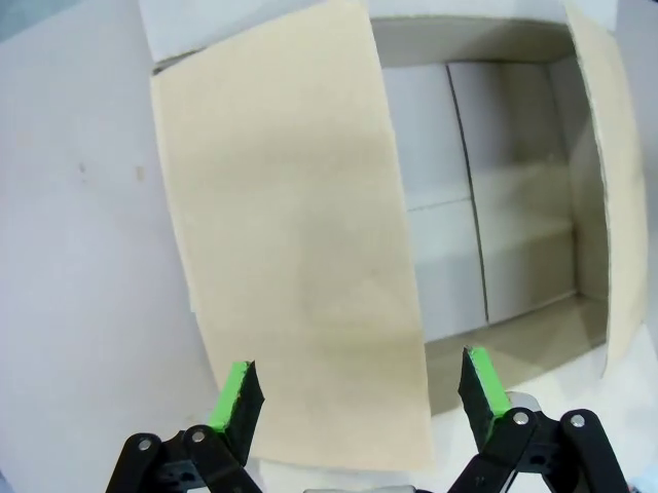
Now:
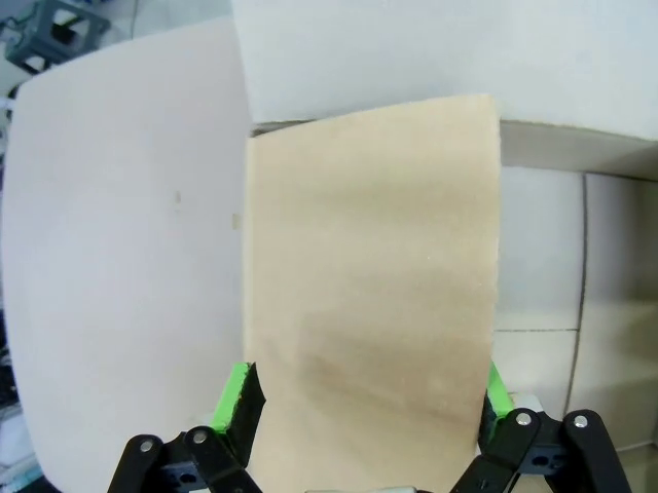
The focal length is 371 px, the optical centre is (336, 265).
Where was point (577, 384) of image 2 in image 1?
[486, 249]
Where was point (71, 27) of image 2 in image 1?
out of view
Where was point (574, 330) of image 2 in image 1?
[468, 199]
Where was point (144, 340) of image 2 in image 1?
[81, 319]
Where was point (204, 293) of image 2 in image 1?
[126, 251]
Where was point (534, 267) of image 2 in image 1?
[419, 152]
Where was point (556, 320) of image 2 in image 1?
[451, 193]
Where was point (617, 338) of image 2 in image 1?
[510, 200]
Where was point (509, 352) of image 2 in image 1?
[416, 230]
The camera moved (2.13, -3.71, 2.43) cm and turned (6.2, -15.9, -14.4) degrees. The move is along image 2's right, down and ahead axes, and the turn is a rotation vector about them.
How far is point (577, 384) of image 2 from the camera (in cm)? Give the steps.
Match in image 1: (486, 249)
Lens distortion: too large to triangulate
Depth: about 25.5 cm
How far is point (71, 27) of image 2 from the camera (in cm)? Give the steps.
Match in image 1: out of view, so can't triangulate
Depth: about 117.5 cm
